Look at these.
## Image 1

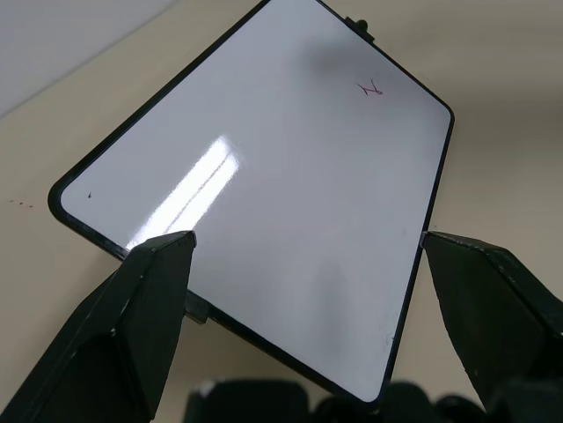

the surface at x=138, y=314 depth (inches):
2.5
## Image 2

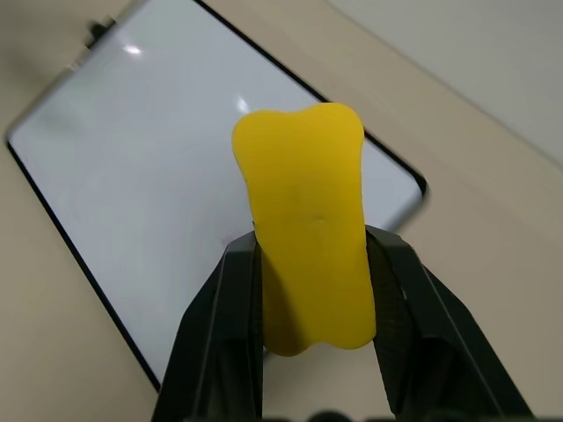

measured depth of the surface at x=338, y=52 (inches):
11.3
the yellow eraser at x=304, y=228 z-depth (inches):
3.4
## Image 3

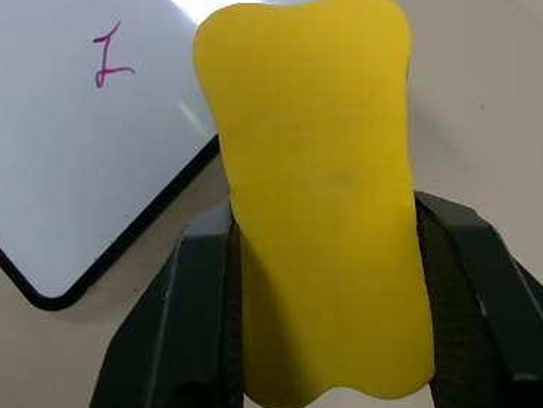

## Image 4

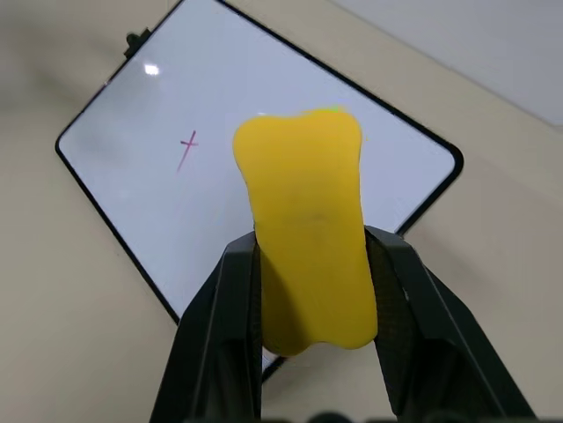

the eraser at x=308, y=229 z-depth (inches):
3.4
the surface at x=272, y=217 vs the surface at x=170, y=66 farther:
surface at x=170, y=66
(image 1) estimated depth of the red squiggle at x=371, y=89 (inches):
11.3
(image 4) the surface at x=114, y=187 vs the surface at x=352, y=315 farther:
surface at x=114, y=187
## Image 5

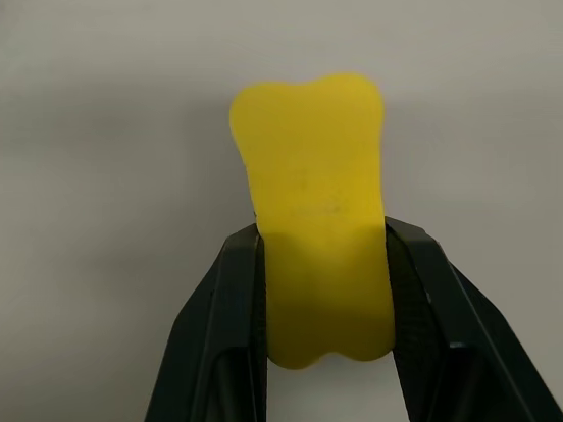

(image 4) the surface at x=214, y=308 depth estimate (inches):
2.6
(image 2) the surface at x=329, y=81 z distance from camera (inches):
10.8
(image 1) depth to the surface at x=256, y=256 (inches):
7.2
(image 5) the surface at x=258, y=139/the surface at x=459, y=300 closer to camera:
surface at x=459, y=300
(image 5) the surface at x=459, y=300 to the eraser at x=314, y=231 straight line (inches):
1.2
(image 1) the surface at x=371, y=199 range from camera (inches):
9.3
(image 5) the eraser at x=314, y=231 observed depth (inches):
3.4
